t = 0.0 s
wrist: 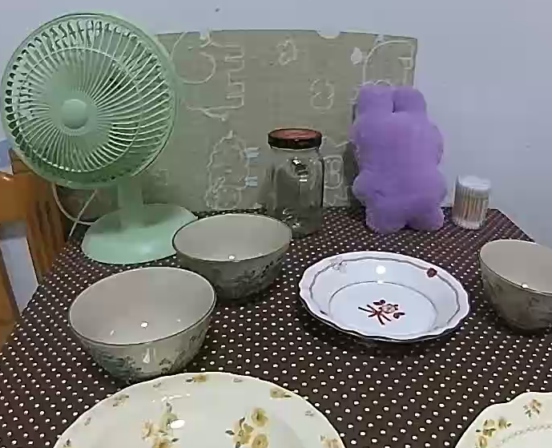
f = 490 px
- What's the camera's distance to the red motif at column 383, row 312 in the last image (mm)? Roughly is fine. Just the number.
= 498
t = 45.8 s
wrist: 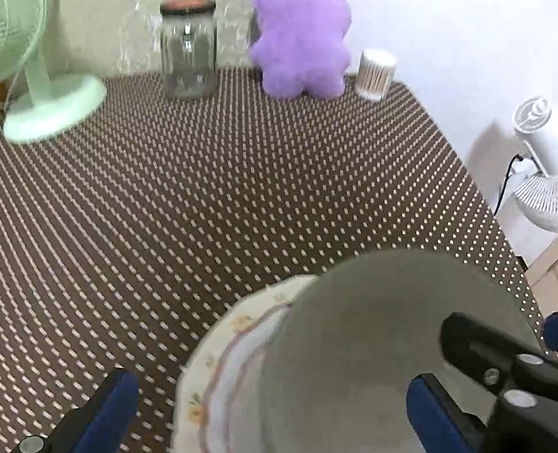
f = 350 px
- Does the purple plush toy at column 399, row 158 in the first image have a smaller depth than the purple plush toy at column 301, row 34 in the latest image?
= no
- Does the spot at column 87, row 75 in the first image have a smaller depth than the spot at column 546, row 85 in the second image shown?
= yes
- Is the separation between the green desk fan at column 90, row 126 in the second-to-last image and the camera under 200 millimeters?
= no
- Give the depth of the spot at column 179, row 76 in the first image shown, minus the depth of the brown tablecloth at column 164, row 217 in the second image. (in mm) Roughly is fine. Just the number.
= 389
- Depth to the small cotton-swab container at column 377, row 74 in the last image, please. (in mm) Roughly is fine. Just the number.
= 483
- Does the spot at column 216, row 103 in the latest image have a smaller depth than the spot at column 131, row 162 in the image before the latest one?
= yes
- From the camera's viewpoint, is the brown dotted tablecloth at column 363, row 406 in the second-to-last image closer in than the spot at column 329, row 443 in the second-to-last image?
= no
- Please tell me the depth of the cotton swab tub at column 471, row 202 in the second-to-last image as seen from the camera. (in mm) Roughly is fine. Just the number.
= 708
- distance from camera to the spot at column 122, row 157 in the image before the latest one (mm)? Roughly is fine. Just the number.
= 541
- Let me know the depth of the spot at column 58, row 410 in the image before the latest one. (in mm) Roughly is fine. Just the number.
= 371
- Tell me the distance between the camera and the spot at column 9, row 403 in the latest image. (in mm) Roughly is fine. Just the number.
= 185
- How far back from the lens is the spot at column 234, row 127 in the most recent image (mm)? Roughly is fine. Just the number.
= 425
